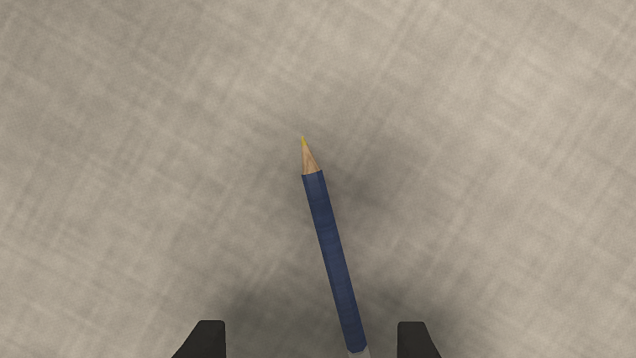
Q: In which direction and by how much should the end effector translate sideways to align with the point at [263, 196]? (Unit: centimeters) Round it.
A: left: 3 cm
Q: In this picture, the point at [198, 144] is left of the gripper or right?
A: left
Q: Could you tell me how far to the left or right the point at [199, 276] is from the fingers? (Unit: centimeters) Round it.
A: left: 6 cm
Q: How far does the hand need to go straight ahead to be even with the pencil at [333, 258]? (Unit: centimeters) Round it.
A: 5 cm
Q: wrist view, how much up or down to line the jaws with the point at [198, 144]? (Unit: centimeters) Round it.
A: up: 7 cm
